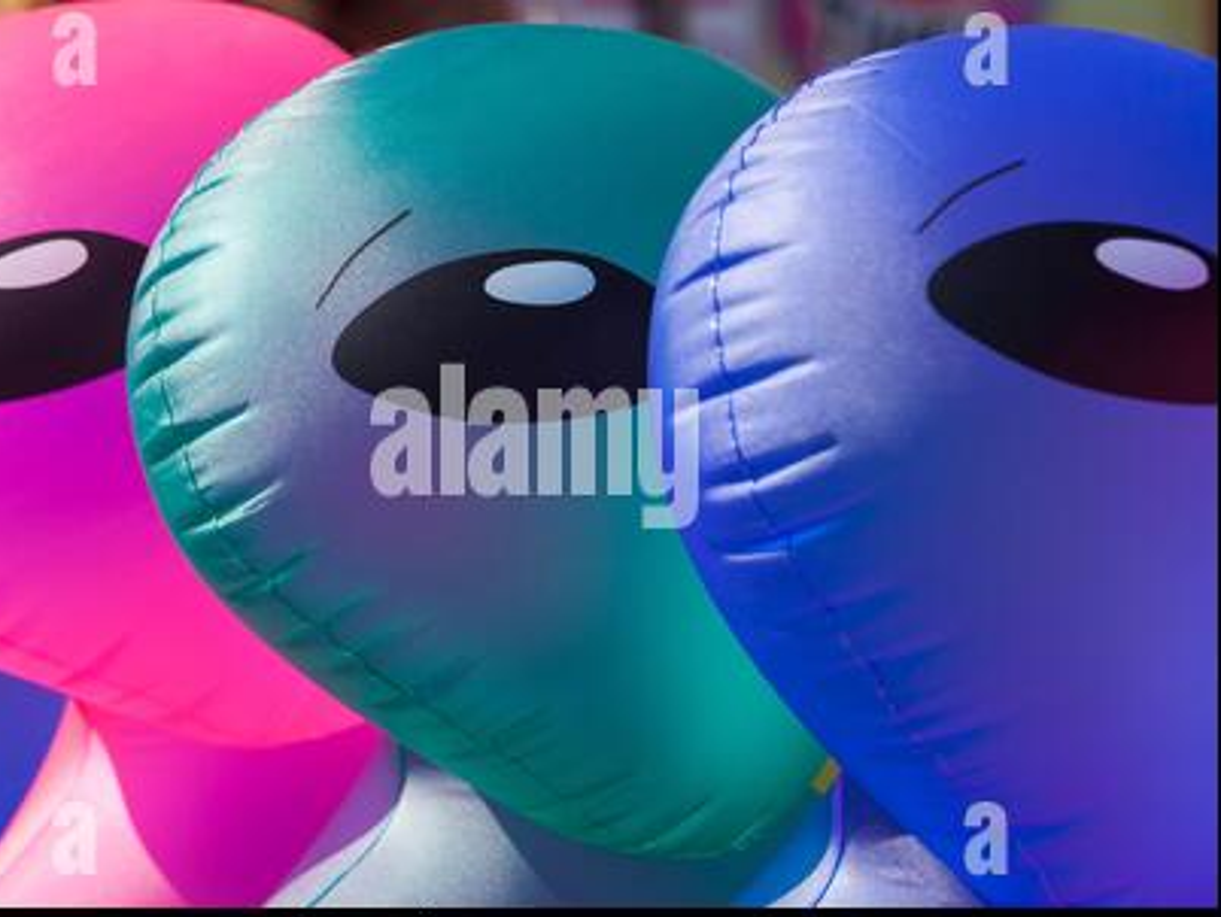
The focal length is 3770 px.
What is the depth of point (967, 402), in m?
1.012
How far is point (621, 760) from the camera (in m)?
1.161
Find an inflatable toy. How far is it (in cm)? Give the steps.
Position in the image: (423, 302)
Endpoints: (356, 65), (593, 842)
Size in the image = √((593 - 356)² + (842 - 65)²) = 812 px
True size ≈ 25.0 cm
Depth = focal length × true size / size in the image = 3770 × 25.0 / 812 = 116.1 cm
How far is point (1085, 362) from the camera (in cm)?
101.3
